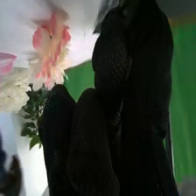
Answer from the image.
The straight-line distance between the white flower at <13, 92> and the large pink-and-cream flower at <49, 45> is 5.3 inches.
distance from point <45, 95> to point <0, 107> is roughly 114.2 inches
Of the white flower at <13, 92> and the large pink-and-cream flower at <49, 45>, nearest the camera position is the large pink-and-cream flower.
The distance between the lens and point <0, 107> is 6.8 inches.
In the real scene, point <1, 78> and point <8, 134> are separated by 115.9 inches, point to point.
